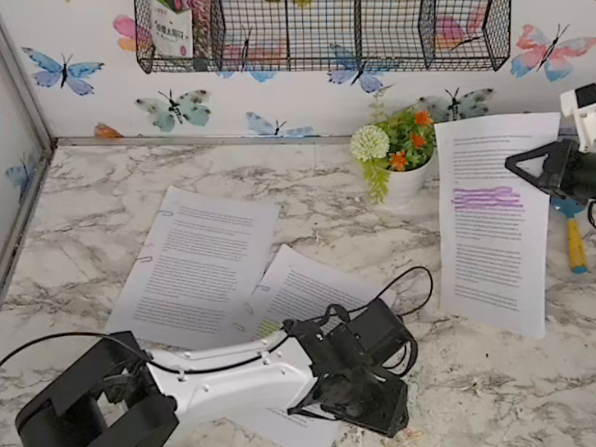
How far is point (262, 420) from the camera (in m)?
0.886
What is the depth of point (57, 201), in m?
1.147
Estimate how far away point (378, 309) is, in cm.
68.9
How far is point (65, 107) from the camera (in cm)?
120.2
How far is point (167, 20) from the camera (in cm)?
93.8
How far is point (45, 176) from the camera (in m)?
1.220
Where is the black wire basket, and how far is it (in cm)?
(388, 0), 98.7 cm
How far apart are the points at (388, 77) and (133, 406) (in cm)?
83.8
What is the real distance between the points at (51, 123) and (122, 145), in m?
0.148
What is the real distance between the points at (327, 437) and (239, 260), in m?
0.327
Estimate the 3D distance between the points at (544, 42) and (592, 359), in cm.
55.0
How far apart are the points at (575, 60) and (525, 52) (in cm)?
9.5
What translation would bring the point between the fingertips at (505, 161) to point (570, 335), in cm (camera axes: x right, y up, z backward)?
14.0, -26.5, -12.3
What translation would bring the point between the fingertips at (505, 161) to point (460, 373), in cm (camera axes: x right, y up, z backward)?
-4.1, -31.3, -8.1
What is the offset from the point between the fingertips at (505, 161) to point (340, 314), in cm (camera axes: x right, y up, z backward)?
-23.3, -18.3, 14.0
